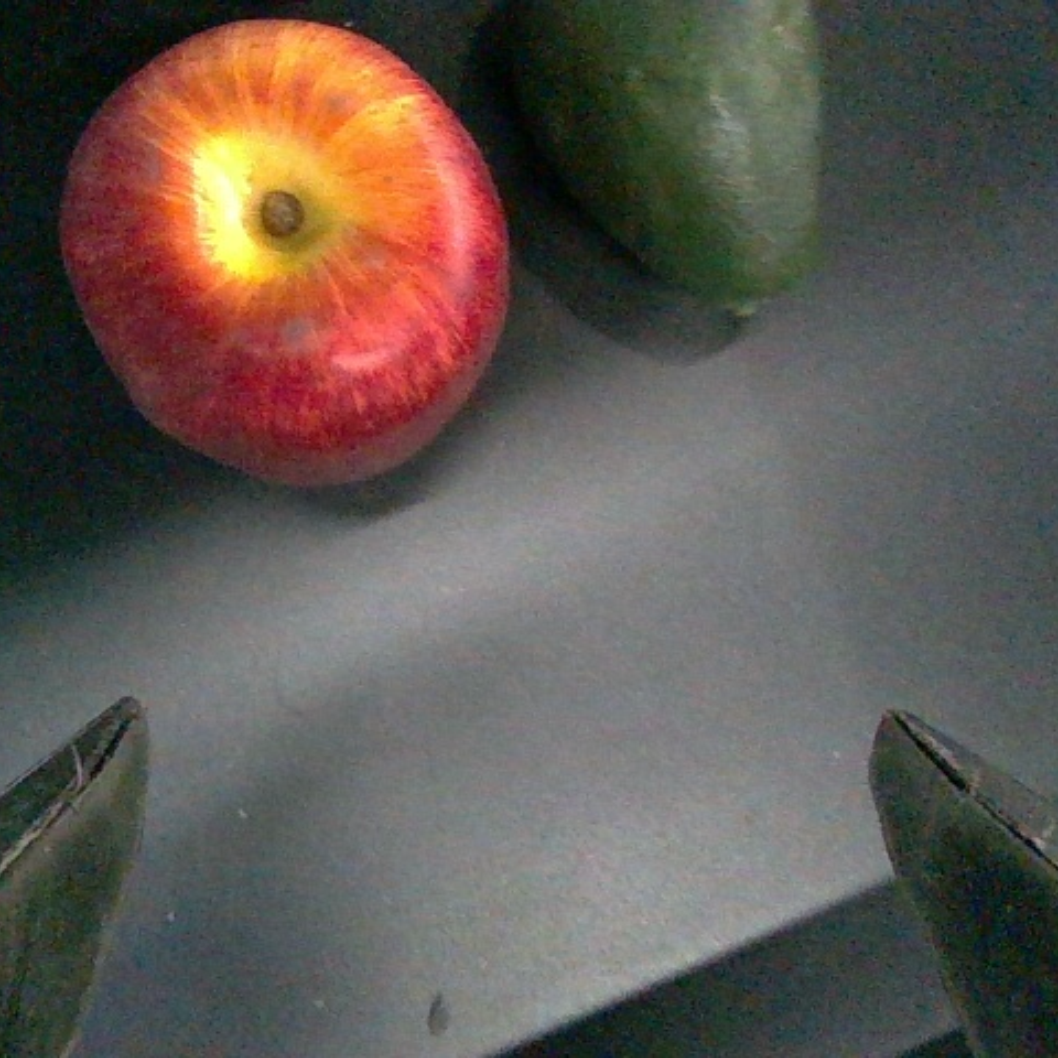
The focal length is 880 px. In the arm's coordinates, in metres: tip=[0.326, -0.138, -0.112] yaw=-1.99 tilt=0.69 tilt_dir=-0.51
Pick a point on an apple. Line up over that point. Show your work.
Apple: at (283, 243)
Going straight down, the gripper lands at: (435, 707)
Gap right in the picture ~ -0.030 m
Gap up in the picture ~ 0.071 m
Picture right, in the arm's axes = (cos(yaw), sin(yaw)) = (cos(-1.99), sin(-1.99)) = (-0.407, -0.913)
Picture up, in the arm's axes = (-sin(yaw), cos(yaw)) = (0.913, -0.407)
Move = gap right * picture right + gap up * picture up = -0.030 * (-0.407, -0.913) + 0.071 * (0.913, -0.407) = (0.077, -0.002) m
Goal = tip + move = (0.326, -0.138) + (0.077, -0.002) = (0.403, -0.140) m
Length of the move = sqrt(0.077**2 + (-0.002)**2) = 0.077 m
Already lined up (within 0.02 m)? 0.077 >= 0.02, so no
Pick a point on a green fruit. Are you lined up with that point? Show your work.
Green fruit: at (682, 131)
Going straight down, the gripper lands at: (435, 707)
Gap right in the picture ~ 0.038 m
Gap up in the picture ~ 0.104 m
Picture right, in the arm's axes = (cos(yaw), sin(yaw)) = (cos(-1.99), sin(-1.99)) = (-0.407, -0.913)
Picture up, in the arm's axes = (-sin(yaw), cos(yaw)) = (0.913, -0.407)
Move = gap right * picture right + gap up * picture up = 0.038 * (-0.407, -0.913) + 0.104 * (0.913, -0.407) = (0.079, -0.077) m
Goal = tip + move = (0.326, -0.138) + (0.079, -0.077) = (0.405, -0.215) m
Length of the move = sqrt(0.079**2 + (-0.077)**2) = 0.110 m
Lined up (within 0.02 m)? 0.110 >= 0.02, so no
